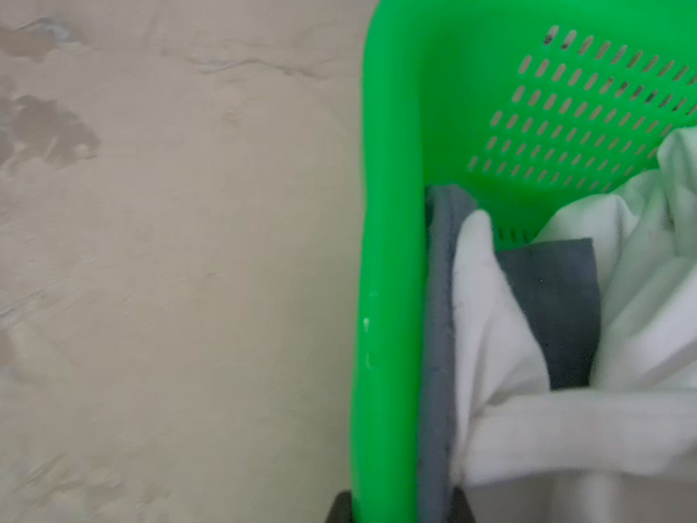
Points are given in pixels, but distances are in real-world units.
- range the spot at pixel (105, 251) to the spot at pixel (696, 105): 24.2 cm.
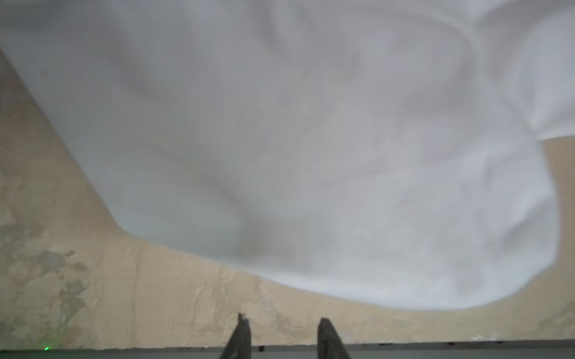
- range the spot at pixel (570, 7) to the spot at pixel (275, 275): 18.3 cm.
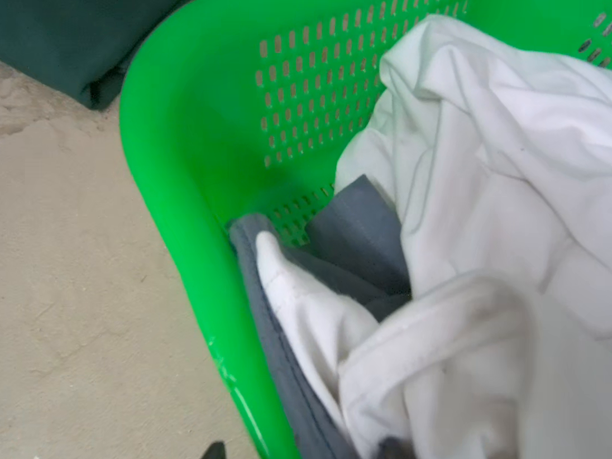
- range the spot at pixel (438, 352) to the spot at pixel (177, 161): 10.0 cm.
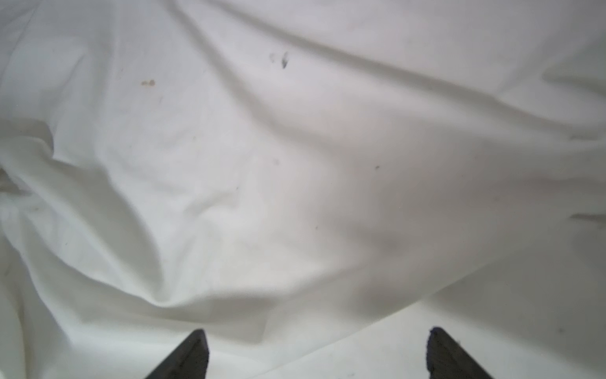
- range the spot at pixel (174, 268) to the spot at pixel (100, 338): 9.8 cm.
